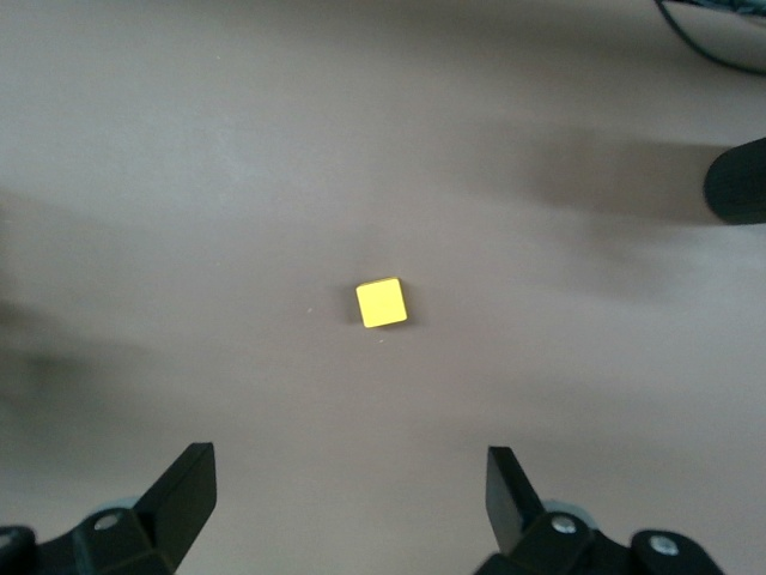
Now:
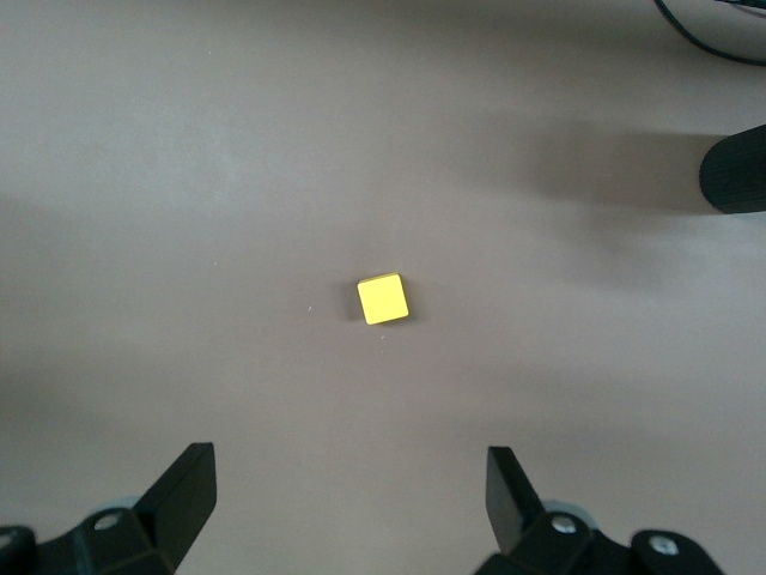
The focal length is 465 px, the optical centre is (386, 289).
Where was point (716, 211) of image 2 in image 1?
[720, 222]
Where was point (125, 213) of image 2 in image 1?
[131, 213]
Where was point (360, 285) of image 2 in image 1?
[359, 289]
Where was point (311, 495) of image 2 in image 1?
[307, 497]
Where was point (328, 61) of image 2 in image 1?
[334, 67]
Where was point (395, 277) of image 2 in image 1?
[394, 281]
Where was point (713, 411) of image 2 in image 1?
[716, 425]
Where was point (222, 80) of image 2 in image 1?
[229, 84]
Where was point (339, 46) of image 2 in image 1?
[345, 52]
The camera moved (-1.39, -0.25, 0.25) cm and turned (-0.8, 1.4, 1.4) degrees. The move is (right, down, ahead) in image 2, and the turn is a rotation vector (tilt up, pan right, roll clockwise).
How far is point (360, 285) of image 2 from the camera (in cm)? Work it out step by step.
In image 1: (359, 289)
Lens distortion: small
Without the rotation = (359, 289) rotated by (0.8, -1.4, -1.4) degrees = (348, 283)
Disparity in x = 348 - 360 = -12 px
Pixels from centre = 348 - 386 = -38 px
Depth = (focal length * move right - pixels from centre * move ahead) / disparity = (465 * (-1.39) - (-38) * 0.25) / (-12) = (-646.35 - (-9.5)) / (-12) = -636.85 / (-12) = 53.1 cm
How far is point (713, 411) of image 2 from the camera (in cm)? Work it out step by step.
In image 1: (716, 425)
Lens distortion: small
Without the rotation = (716, 425) rotated by (0.8, -1.4, -1.4) degrees = (701, 408)
Disparity in x = 701 - 713 = -12 px
Pixels from centre = 701 - 386 = 315 px
Depth = (focal length * move right - pixels from centre * move ahead) / disparity = (465 * (-1.39) - 315 * 0.25) / (-12) = (-646.35 - 78.75) / (-12) = -725.1 / (-12) = 60.4 cm
